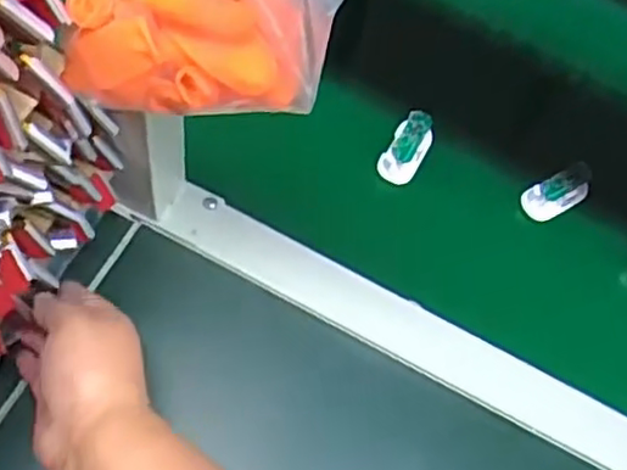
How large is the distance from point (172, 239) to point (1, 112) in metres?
0.23

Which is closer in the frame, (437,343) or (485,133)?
(437,343)

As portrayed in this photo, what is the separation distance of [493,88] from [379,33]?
14.8 centimetres

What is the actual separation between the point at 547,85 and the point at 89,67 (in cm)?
61.1

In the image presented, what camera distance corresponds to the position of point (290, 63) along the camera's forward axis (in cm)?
33.1

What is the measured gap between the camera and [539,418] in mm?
535

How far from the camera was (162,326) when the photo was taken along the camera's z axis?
21.29 inches

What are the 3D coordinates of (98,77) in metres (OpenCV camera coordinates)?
(-0.093, -0.068, 0.344)

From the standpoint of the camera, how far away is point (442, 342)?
534 millimetres

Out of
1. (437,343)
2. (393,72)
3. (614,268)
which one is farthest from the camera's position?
(393,72)

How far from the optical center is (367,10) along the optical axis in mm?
891

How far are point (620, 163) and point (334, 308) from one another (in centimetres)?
47.5

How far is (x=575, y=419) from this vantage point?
1.749ft

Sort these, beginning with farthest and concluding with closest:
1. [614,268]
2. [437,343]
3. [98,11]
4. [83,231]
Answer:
1. [614,268]
2. [437,343]
3. [83,231]
4. [98,11]

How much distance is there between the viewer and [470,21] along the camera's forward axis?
0.83 meters

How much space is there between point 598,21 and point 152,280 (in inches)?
21.48

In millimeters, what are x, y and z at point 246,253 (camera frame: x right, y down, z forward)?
(-47, 13, 550)

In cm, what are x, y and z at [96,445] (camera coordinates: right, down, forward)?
(-10.0, 9.7, 36.6)

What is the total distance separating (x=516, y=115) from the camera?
84.9 cm

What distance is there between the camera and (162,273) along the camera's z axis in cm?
53.8

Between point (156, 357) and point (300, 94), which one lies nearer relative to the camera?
point (300, 94)

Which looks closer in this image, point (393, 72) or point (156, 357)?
point (156, 357)

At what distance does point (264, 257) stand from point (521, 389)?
200 millimetres
